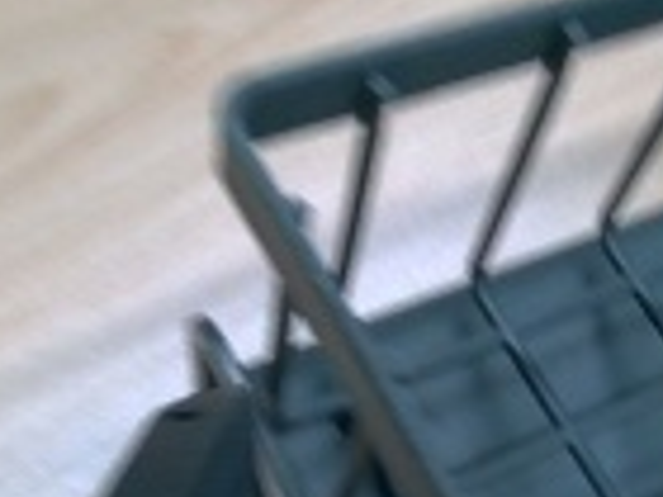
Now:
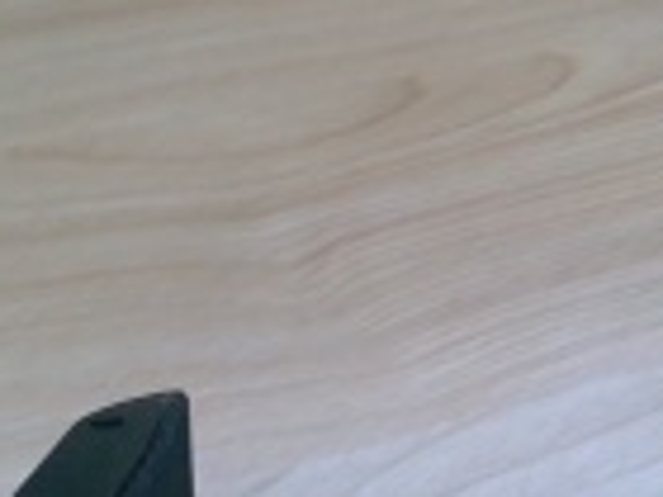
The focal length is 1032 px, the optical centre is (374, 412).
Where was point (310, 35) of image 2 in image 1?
out of view
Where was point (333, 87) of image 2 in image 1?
out of view
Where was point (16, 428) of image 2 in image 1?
out of view
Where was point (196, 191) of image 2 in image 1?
out of view
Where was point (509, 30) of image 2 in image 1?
out of view
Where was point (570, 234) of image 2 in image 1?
out of view
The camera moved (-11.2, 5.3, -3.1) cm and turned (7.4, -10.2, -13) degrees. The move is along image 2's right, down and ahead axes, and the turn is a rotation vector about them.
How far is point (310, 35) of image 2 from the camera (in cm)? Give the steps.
Match in image 1: out of view, so can't triangulate
Depth by eye ≈ 26.2 cm
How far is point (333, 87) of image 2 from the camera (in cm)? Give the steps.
Match in image 1: out of view, so can't triangulate
Depth by eye ≈ 25.4 cm
